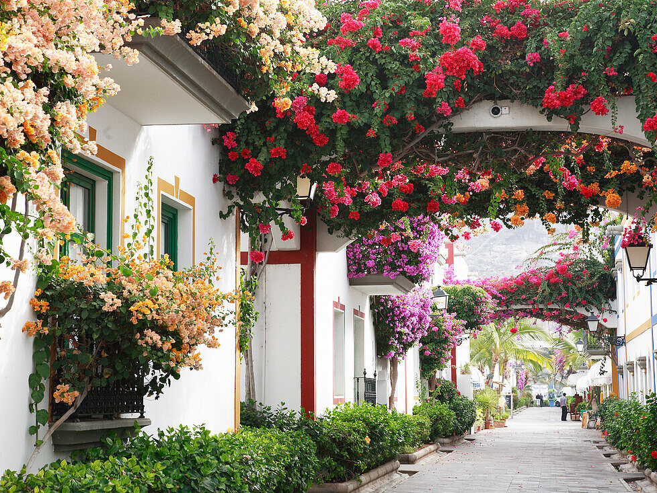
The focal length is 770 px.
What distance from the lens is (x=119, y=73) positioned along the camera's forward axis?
5.39 m

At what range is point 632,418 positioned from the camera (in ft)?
45.6

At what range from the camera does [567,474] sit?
15.1 metres

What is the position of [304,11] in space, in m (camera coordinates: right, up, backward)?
(-0.19, 1.89, -6.21)

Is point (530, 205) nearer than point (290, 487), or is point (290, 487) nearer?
point (290, 487)

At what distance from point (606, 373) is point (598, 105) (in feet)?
97.9

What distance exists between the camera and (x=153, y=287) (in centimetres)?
503

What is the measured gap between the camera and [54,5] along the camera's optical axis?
3769 mm

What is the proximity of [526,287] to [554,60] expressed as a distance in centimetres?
1969

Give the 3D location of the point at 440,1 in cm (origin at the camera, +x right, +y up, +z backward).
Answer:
(109, 238, -747)

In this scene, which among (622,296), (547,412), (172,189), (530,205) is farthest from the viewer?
(547,412)

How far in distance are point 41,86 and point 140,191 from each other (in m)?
2.61

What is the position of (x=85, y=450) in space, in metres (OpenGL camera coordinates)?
(-1.69, -1.42, -5.39)

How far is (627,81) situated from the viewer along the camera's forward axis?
701 centimetres

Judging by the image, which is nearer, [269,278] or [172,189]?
[172,189]

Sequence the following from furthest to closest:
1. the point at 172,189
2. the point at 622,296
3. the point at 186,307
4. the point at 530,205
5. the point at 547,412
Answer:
the point at 547,412
the point at 622,296
the point at 530,205
the point at 172,189
the point at 186,307

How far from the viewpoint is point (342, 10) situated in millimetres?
7753

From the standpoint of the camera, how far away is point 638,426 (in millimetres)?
12228

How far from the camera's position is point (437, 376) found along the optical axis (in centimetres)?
2774

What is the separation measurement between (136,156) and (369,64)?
2.35 m

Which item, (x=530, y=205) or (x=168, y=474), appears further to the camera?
(x=530, y=205)

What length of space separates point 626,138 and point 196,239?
431 centimetres

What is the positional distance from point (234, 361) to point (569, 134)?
435cm
